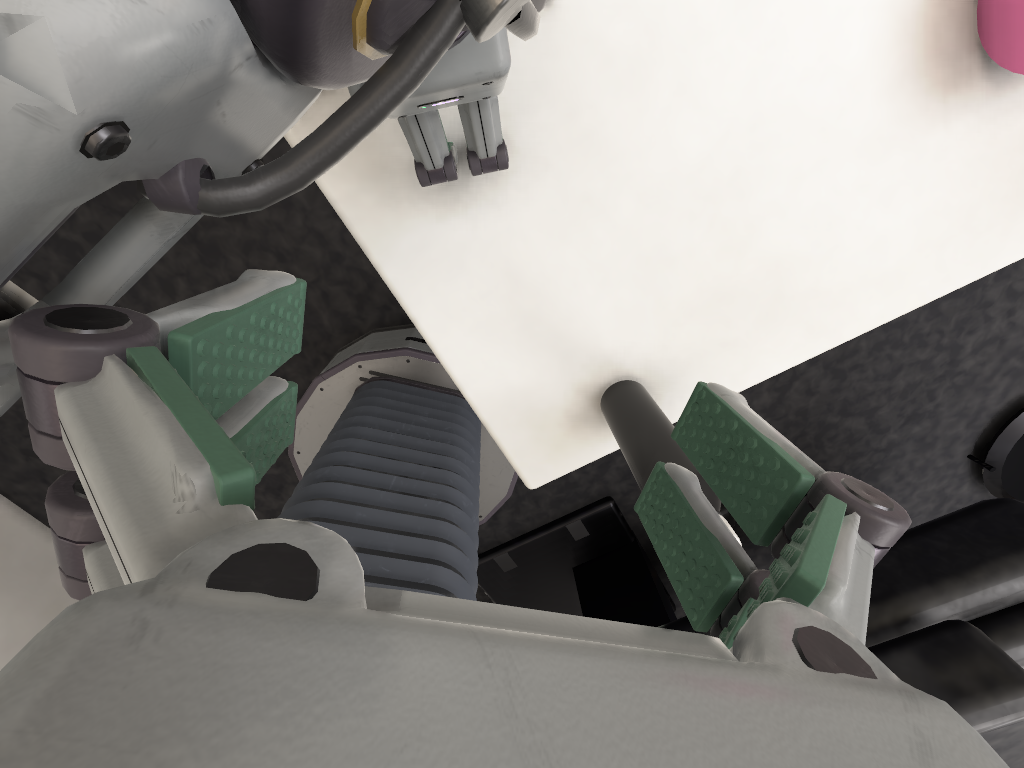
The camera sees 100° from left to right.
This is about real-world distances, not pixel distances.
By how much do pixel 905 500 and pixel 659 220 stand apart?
1.962 metres

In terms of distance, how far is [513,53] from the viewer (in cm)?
26.4

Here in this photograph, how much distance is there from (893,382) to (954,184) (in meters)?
1.405

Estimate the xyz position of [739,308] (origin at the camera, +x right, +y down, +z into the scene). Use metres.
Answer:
(0.183, -0.061, 0.343)

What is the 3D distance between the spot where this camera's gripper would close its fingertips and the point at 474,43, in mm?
118

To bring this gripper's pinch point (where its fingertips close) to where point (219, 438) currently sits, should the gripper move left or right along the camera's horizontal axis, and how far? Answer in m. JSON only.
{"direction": "left", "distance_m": 0.029}

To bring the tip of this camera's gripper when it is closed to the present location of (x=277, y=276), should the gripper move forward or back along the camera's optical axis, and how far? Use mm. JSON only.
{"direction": "back", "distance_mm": 28}

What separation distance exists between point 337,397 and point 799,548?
41.19 inches

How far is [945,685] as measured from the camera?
69.9cm

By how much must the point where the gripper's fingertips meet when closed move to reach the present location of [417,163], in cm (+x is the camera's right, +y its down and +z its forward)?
(-4.7, -13.0, 10.8)

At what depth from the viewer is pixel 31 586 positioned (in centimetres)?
134.1

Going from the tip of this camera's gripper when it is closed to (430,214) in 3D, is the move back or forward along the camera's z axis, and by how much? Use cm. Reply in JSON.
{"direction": "forward", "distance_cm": 17.2}

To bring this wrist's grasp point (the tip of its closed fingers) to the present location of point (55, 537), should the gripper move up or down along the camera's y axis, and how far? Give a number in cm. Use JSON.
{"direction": "down", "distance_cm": 1.7}

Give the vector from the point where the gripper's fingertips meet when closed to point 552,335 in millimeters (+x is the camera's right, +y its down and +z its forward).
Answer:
(38, -47, 216)

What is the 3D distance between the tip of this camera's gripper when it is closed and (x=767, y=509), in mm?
73

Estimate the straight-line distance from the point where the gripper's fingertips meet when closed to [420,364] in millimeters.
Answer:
882

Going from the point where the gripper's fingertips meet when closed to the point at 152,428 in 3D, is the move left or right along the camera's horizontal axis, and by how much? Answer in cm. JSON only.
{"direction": "left", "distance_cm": 3.6}

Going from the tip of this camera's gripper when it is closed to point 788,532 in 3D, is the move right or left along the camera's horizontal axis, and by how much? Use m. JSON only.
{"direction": "right", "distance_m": 0.065}

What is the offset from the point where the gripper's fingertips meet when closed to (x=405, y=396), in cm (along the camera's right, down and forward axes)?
(-22.9, 2.0, 81.0)

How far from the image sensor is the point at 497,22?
68 mm
